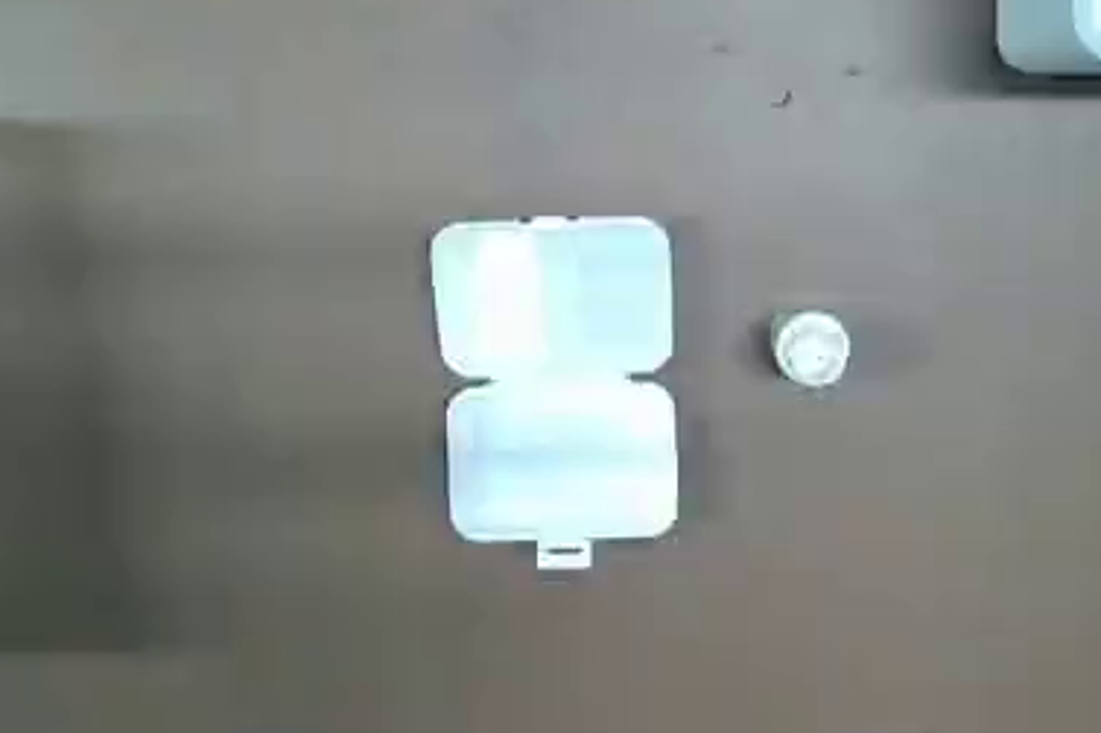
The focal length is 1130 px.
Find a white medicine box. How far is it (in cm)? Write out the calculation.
Location: (553, 308)
Edges: (550, 221), (561, 569)
Span in the image = sqrt((561 - 550)**2 + (569 - 221)**2) = 348 px
Actual span ~ 16.3 cm
Distance from the camera = focal length * actual span / span in the image = 1130 * 16.3 / 348 = 52.9 cm
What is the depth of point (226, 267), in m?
0.540
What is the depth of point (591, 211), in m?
0.536
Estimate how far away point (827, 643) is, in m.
0.590
